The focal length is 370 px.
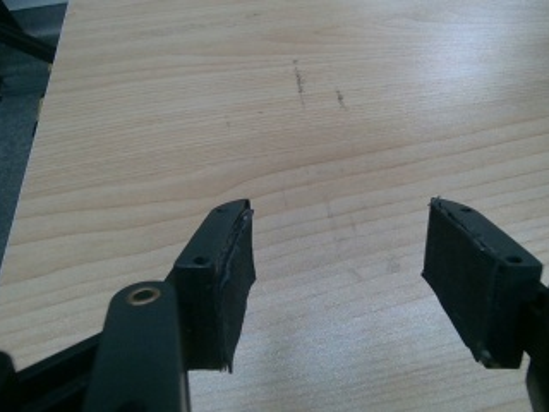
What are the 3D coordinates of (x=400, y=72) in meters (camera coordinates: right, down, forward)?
(0.074, -0.078, 0.213)

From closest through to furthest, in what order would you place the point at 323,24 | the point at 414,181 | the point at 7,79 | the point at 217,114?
the point at 414,181, the point at 217,114, the point at 323,24, the point at 7,79

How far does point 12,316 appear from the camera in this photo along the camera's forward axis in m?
0.161

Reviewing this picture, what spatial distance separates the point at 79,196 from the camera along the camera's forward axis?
19.0 cm

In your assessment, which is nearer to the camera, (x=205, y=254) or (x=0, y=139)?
(x=205, y=254)

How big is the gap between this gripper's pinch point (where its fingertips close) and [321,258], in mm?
49

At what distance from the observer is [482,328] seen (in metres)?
0.075

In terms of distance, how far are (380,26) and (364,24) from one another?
1.0cm

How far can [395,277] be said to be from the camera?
0.494 ft

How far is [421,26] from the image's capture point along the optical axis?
234 mm

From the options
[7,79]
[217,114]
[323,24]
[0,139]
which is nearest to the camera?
[217,114]

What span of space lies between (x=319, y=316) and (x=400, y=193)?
2.74 inches

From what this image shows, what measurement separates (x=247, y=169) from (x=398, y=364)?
0.111 meters

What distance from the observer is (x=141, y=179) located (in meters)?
0.192

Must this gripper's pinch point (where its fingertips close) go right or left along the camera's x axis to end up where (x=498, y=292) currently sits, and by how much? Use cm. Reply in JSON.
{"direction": "right", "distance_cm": 2.6}

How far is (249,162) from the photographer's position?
0.624 feet

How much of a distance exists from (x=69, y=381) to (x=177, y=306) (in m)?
0.022

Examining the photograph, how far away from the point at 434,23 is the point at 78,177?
23.3cm

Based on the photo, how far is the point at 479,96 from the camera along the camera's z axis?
19.8cm

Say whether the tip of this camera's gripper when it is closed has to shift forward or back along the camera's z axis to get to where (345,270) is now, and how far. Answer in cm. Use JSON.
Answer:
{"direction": "forward", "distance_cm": 4.2}

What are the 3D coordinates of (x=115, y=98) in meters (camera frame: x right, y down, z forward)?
(-0.092, -0.063, 0.225)

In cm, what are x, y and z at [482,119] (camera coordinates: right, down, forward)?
(11.0, -4.6, 18.9)

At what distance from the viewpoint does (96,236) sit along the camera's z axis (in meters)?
0.177

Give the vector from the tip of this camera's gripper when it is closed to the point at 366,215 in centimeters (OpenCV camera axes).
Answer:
(2.4, -0.3, 5.5)

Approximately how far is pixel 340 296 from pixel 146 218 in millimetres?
96

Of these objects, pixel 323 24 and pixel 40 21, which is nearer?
pixel 323 24

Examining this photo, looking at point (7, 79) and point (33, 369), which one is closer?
point (33, 369)
